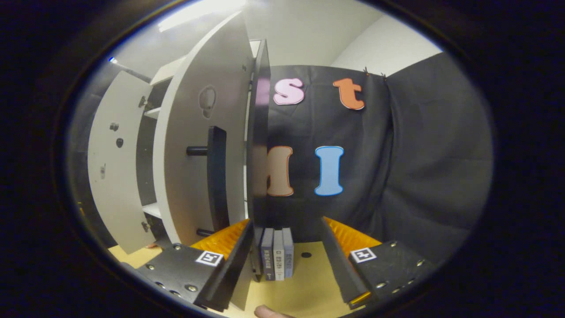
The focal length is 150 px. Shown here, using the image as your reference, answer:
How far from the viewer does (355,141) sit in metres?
0.735

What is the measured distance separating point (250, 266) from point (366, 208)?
75.9cm

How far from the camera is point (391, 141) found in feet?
2.267

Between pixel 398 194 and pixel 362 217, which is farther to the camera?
pixel 362 217

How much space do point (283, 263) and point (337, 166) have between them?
60.9 centimetres

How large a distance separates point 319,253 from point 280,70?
1.301 metres

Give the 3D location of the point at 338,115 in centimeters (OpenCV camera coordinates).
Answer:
(32.1, -31.3, 73.8)

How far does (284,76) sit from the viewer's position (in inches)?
30.13

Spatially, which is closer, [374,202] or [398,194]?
[398,194]

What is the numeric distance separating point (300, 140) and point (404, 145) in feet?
2.087

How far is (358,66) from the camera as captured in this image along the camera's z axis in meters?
1.026

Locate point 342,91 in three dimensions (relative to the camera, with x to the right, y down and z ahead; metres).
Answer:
(0.373, -0.504, 0.728)

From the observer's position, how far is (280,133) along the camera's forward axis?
0.776 metres

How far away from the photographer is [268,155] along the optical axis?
77.1 centimetres

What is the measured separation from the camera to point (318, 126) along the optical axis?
2.478ft

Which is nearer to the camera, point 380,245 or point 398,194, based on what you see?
point 380,245

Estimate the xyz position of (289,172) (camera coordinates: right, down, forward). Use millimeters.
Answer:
(33, 61, 782)

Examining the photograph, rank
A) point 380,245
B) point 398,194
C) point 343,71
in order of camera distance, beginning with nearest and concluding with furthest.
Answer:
1. point 380,245
2. point 398,194
3. point 343,71

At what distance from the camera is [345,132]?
739 millimetres

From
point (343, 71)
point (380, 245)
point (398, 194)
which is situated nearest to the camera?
point (380, 245)

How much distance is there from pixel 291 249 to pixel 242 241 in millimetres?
402

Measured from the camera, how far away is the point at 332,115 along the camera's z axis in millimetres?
743

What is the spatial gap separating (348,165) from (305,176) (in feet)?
0.859
